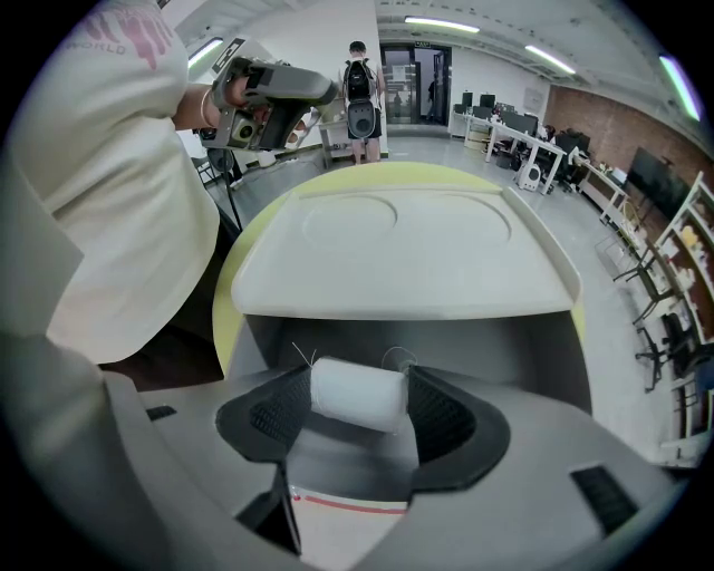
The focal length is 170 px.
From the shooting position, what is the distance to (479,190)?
14.8 centimetres

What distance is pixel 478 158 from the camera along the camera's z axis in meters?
2.38
